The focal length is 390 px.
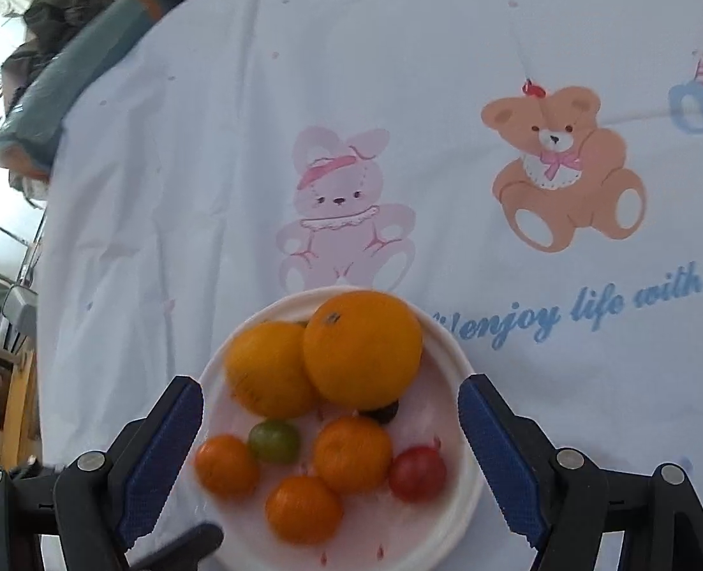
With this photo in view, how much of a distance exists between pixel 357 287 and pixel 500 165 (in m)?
0.126

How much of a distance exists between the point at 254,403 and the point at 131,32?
67.3 cm

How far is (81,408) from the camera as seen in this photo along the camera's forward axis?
0.967ft

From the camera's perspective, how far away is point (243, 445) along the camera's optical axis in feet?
0.724

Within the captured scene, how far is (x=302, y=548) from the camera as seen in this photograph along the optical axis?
20.0cm

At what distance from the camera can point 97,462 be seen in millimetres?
67

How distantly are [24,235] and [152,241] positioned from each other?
2376mm

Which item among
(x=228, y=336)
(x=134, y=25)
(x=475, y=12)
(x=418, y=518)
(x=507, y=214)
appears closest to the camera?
(x=418, y=518)

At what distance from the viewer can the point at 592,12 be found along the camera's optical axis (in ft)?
0.814

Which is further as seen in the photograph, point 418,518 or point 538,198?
point 538,198

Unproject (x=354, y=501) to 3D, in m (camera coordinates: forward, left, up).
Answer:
(0.206, -0.003, -0.127)

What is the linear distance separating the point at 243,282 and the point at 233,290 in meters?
0.011

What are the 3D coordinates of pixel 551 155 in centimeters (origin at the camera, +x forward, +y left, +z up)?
(22.7, -13.4, 8.5)

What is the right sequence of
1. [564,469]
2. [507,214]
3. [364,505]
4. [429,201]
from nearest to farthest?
[564,469] → [364,505] → [507,214] → [429,201]

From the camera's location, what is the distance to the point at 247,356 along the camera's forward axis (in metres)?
0.214

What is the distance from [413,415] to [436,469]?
0.135 feet

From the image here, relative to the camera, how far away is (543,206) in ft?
0.719

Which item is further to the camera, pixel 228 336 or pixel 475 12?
pixel 475 12

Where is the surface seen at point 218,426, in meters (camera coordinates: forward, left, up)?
(0.251, 0.092, -0.099)

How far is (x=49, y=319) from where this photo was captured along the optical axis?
0.364 m

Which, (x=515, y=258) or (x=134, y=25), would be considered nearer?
(x=515, y=258)

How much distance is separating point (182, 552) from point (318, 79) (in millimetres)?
393

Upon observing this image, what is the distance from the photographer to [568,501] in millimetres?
61
